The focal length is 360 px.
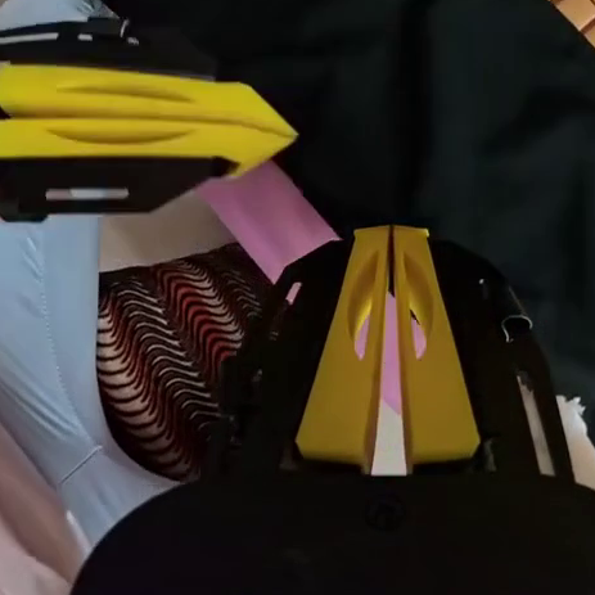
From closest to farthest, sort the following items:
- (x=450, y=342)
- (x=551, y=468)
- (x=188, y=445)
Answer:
(x=551, y=468)
(x=450, y=342)
(x=188, y=445)

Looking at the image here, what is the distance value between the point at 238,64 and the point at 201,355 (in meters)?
0.284

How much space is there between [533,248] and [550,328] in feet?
0.156

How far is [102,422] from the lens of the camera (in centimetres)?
28.8

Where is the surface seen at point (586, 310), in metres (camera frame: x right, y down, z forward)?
(0.153, 0.013, 0.153)

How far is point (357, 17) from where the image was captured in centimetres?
15.2

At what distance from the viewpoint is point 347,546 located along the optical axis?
0.155ft

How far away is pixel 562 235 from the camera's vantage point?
14.7 cm

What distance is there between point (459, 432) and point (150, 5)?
0.290 metres

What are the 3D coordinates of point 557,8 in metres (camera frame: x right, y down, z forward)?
(0.132, -0.153, 0.115)

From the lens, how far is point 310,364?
0.259 ft

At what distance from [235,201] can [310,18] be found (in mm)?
121

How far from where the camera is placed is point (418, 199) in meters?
0.170

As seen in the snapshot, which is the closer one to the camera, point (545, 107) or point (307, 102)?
point (545, 107)

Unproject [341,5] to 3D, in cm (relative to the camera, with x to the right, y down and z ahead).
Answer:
(1.5, -15.6, 15.4)

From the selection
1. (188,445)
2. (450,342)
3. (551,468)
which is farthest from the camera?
(188,445)

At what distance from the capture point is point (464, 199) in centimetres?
16.2

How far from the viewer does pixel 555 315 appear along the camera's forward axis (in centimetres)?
16.1

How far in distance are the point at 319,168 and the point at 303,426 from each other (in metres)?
0.151

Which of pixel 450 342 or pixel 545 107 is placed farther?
pixel 545 107

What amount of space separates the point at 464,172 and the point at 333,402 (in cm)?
14.1

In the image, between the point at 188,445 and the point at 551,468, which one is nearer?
the point at 551,468

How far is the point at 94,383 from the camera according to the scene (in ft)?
0.968
